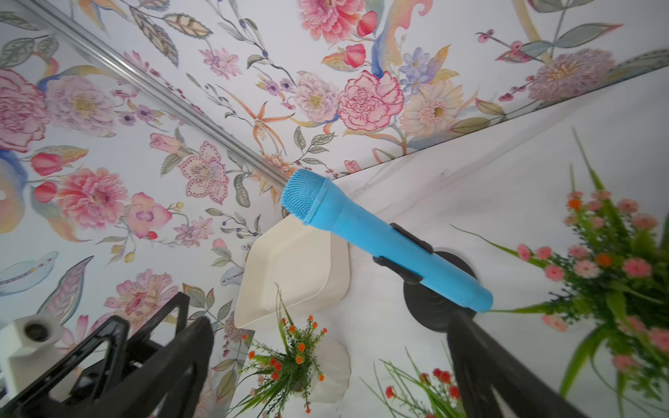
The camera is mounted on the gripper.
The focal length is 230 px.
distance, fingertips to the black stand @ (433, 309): 31.8 cm
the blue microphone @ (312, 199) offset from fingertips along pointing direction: 12.4 cm
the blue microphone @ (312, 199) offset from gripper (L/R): left 1.5 cm
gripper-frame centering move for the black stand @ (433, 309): right 15.8 cm and down 20.6 cm
